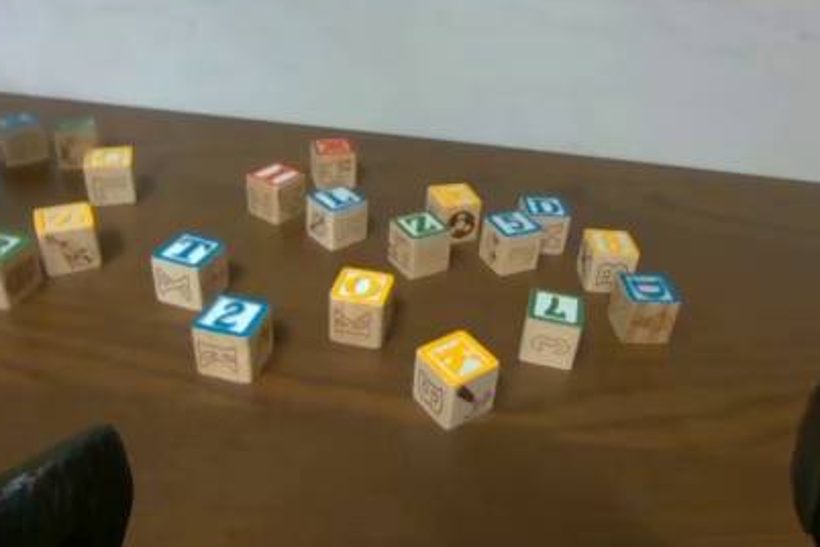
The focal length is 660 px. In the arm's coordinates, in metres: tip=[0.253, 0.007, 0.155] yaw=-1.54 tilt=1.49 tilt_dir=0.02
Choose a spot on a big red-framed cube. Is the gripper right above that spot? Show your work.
Big red-framed cube: at (274, 184)
Where the gripper would land: below the image
Offset right in the image ~ -0.116 m
Offset up in the image ~ 0.344 m
Image right, in the arm's axes = (cos(yaw), sin(yaw)) = (cos(-1.54), sin(-1.54)) = (0.031, -1.000)
Image up, in the arm's axes = (-sin(yaw), cos(yaw)) = (1.000, 0.031)
Move = offset right * image right + offset up * image up = -0.116 * (0.031, -1.000) + 0.344 * (1.000, 0.031) = (0.340, 0.127) m
New position = tip + move = (0.253, 0.007) + (0.340, 0.127) = (0.593, 0.134) m
Length of the move = sqrt(0.340**2 + 0.127**2) = 0.363 m
Lined up (within 0.02 m)? 0.363 >= 0.02, so no
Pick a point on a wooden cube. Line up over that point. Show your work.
Wooden cube: at (455, 368)
Where the gripper would land: below the image
Offset right in the image ~ 0.008 m
Offset up in the image ~ 0.176 m
Image right, in the arm's axes = (cos(yaw), sin(yaw)) = (cos(-1.54), sin(-1.54)) = (0.031, -1.000)
Image up, in the arm's axes = (-sin(yaw), cos(yaw)) = (1.000, 0.031)
Move = offset right * image right + offset up * image up = 0.008 * (0.031, -1.000) + 0.176 * (1.000, 0.031) = (0.176, -0.003) m
New position = tip + move = (0.253, 0.007) + (0.176, -0.003) = (0.429, 0.004) m
Length of the move = sqrt(0.176**2 + (-0.003)**2) = 0.176 m
Lined up before the move (within 0.02 m)? 0.176 >= 0.02, so no
